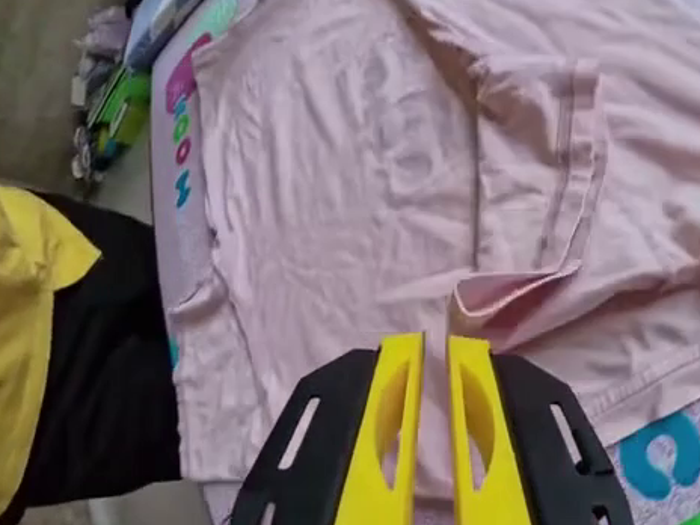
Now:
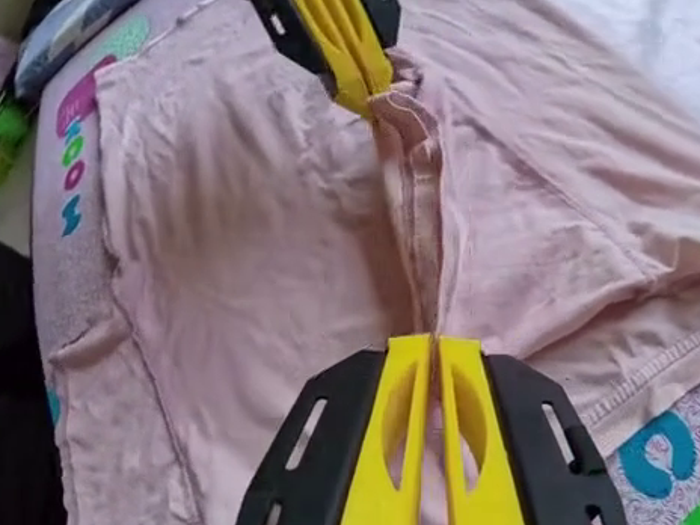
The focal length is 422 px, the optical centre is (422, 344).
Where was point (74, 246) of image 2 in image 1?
[186, 217]
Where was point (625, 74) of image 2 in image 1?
[685, 24]
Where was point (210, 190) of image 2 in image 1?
[287, 169]
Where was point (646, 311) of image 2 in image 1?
[671, 303]
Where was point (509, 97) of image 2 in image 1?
[553, 61]
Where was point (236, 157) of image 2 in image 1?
[308, 136]
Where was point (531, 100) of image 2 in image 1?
[576, 62]
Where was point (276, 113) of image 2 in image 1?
[341, 91]
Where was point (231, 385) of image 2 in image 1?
[301, 344]
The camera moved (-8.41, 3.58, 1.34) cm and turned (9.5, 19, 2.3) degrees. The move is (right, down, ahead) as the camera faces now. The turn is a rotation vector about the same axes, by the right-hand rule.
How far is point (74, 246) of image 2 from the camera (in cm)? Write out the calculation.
Match in image 1: (186, 217)
Lens distortion: too large to triangulate
Depth by eye ~ 41.2 cm
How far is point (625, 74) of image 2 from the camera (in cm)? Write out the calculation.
Match in image 1: (685, 24)
Lens distortion: too large to triangulate
Depth by eye ~ 32.4 cm
